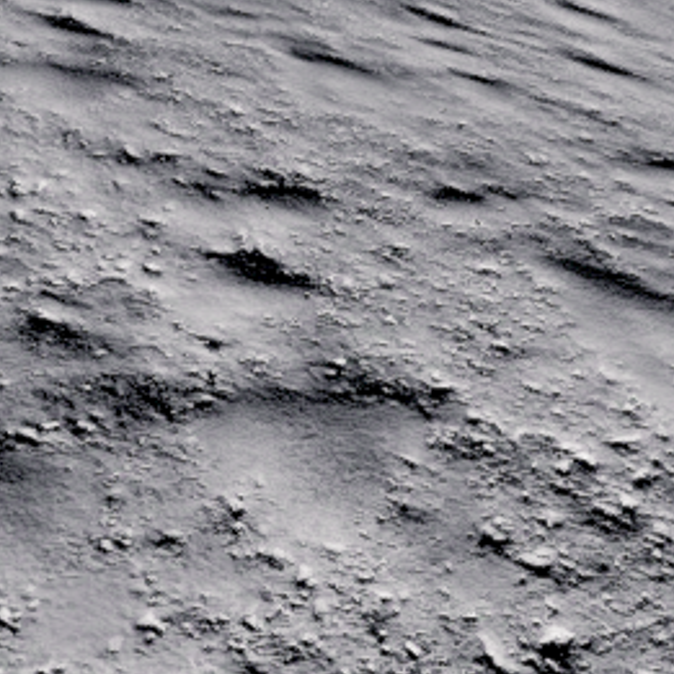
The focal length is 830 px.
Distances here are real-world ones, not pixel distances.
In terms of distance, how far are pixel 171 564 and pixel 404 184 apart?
3.74 meters

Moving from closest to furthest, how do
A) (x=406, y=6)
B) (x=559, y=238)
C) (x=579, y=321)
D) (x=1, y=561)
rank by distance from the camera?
(x=1, y=561)
(x=579, y=321)
(x=559, y=238)
(x=406, y=6)

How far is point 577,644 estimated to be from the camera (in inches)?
119

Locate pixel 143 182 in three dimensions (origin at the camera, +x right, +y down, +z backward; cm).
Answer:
(-121, -100, -538)

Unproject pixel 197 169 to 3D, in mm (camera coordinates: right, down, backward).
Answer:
(-916, -1150, -5662)

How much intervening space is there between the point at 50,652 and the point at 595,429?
259cm

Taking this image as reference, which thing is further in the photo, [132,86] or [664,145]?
[664,145]

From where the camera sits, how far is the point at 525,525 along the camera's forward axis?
347cm

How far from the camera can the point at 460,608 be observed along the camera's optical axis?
3.10 metres

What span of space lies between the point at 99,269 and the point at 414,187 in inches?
99.4

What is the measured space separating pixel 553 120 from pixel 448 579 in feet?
19.6

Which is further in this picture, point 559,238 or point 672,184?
point 672,184

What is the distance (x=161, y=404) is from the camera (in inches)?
147

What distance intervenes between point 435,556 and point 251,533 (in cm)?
72

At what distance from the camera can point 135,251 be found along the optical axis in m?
4.71

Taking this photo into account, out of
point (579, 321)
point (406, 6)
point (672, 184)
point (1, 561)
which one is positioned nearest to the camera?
point (1, 561)

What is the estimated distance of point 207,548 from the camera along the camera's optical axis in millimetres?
3149

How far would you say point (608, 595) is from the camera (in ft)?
10.6

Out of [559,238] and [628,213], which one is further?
[628,213]

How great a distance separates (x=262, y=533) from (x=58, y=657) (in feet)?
2.66

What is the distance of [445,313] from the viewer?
470 centimetres

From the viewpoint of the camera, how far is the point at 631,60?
10.7m

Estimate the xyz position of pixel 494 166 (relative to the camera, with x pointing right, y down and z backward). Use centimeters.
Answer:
(133, -143, -669)
